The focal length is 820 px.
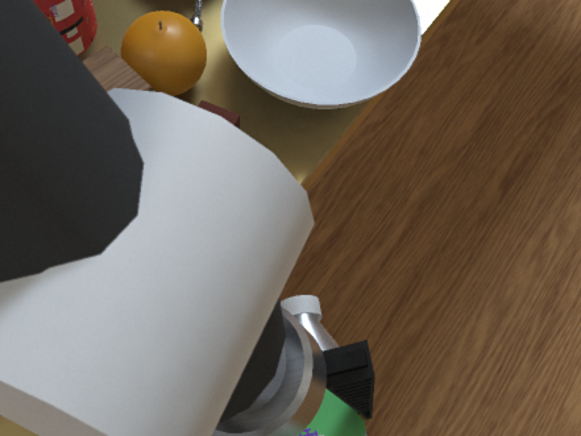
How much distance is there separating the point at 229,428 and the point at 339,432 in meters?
0.129

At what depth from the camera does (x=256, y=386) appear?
0.349 m

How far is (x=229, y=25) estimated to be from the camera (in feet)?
2.530

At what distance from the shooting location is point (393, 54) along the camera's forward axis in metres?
0.791

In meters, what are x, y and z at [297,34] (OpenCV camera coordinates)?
(0.007, -0.184, 0.822)

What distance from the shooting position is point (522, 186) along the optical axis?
5.998ft

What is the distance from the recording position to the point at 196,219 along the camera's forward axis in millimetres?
277

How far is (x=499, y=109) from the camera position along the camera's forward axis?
191.7cm

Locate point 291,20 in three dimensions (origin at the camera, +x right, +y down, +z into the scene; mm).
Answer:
(1, -200, 827)

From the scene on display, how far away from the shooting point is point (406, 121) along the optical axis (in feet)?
6.189

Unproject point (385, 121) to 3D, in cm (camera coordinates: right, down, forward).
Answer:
(21.8, -22.1, 188.3)

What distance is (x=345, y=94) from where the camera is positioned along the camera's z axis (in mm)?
788

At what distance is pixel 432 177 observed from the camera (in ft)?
5.988
